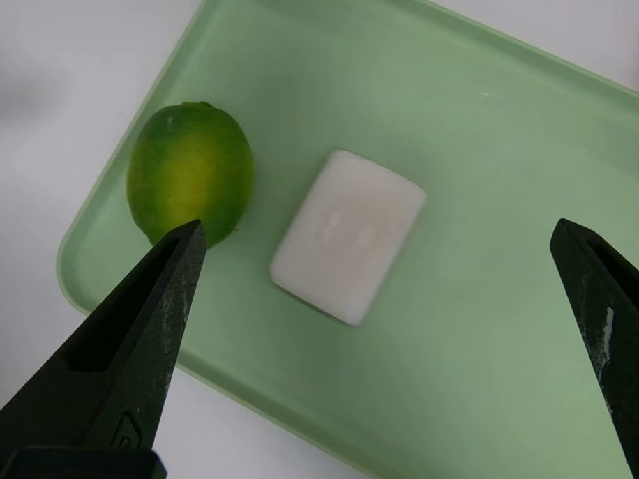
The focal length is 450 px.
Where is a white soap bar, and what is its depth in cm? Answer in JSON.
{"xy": [335, 255], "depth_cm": 24.9}
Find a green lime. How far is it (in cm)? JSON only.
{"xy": [190, 178], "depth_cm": 22.6}
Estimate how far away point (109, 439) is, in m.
0.067
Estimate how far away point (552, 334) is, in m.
0.262
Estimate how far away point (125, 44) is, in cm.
30.8
